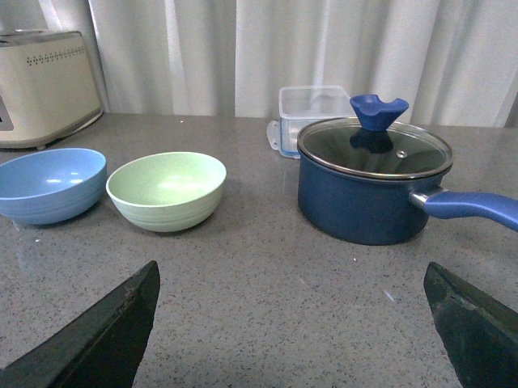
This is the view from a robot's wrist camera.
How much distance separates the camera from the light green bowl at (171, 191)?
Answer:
approximately 16.8 in
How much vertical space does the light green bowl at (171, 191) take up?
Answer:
approximately 2.2 in
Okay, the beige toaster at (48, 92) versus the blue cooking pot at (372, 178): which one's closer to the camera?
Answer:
the blue cooking pot
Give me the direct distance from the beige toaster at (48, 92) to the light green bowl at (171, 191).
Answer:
approximately 13.9 in
